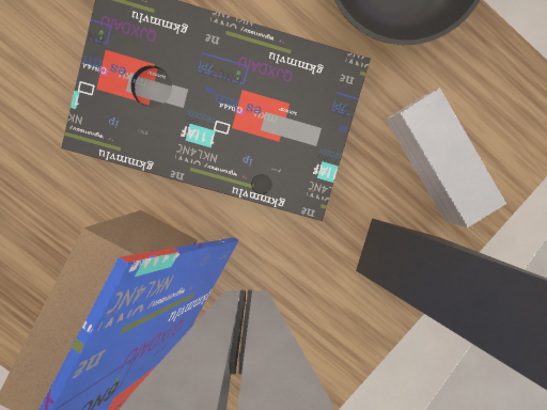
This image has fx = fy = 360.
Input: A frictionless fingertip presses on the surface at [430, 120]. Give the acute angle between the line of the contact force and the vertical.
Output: 0°.
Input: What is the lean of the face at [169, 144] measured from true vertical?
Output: 90°.
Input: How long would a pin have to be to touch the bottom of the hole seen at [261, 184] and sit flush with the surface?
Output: 0.011 m.
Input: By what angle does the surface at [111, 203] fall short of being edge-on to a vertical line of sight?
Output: 90°.
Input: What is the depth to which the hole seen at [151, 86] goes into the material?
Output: 0.008 m.
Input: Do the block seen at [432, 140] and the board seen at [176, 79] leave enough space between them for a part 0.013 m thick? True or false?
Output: True.
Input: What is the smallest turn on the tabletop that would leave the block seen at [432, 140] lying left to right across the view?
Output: 57°.
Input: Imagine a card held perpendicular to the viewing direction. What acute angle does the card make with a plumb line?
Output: 85°.
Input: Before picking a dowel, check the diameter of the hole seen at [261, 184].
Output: 0.014 m.
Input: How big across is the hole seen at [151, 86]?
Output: 0.028 m.
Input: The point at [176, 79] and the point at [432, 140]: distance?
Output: 0.174 m.
